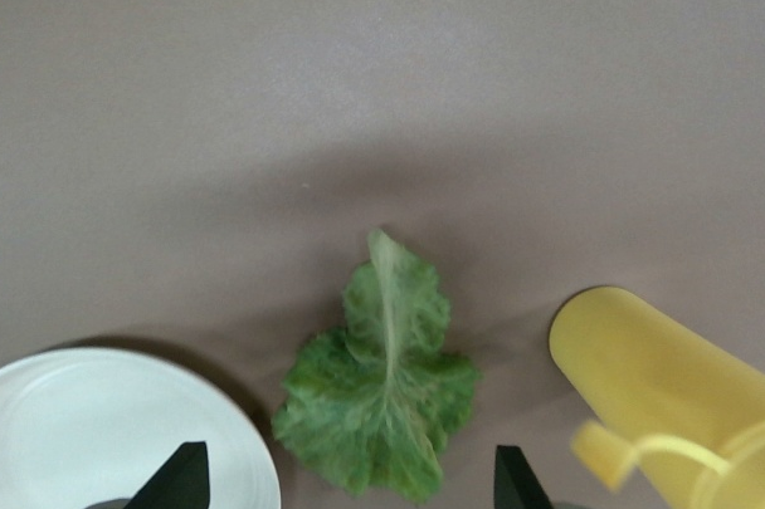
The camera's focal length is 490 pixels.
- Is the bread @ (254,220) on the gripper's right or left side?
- I can't tell, because I don't see any bread.
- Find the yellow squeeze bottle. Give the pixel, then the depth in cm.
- (675,405), 18.8 centimetres
